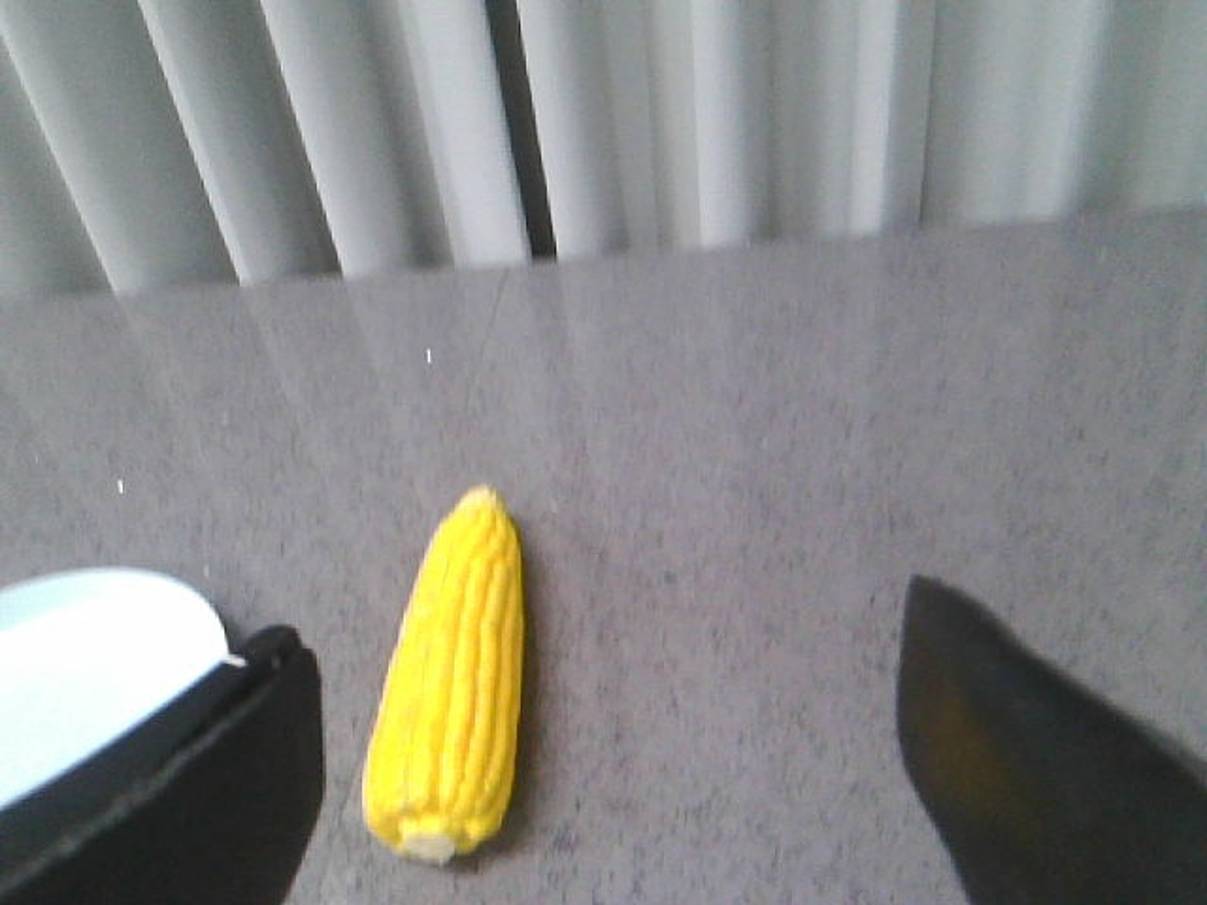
Measured across, the corn comes to 4.9 cm.
The camera is separated from the corn by 31.6 cm.
